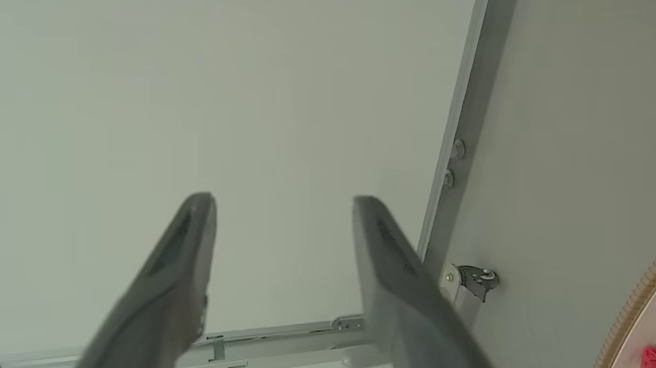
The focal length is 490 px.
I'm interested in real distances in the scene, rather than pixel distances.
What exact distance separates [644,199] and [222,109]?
1.849ft

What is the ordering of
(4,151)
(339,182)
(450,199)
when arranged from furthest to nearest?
(450,199)
(339,182)
(4,151)

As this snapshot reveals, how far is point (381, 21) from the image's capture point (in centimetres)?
73.3

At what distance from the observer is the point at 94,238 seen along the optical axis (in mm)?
788

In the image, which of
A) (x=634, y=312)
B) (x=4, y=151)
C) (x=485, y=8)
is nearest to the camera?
(x=634, y=312)

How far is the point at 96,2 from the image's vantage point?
606mm

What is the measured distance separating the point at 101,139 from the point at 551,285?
2.339ft

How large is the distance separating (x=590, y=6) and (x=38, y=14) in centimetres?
70.6

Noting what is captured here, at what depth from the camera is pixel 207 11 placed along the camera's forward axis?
0.658 m

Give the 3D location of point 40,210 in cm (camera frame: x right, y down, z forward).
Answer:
(-46.2, 4.0, 72.8)

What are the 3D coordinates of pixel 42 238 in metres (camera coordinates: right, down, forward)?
(-0.478, 0.090, 0.757)

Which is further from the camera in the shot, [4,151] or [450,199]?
[450,199]

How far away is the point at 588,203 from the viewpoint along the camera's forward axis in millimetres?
685

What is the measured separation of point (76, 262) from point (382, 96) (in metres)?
0.597

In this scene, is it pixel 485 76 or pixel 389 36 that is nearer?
pixel 389 36

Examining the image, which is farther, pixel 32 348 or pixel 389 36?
pixel 32 348

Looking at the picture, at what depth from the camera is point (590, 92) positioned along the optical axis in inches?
26.33

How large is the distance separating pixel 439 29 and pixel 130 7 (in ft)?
1.470

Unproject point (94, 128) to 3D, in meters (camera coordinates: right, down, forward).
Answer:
(-0.347, -0.085, 0.688)

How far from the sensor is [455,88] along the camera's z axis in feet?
2.711

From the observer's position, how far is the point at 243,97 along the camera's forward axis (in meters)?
0.739

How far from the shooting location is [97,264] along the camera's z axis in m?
0.818

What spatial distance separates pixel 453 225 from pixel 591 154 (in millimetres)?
399
